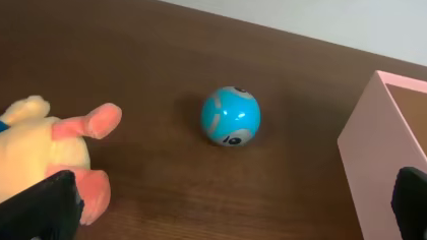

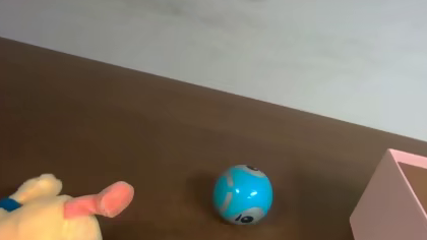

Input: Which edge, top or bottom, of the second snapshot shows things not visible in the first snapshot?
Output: Top
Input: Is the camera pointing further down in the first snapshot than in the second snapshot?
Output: Yes
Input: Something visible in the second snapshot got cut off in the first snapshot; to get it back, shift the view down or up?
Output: Up
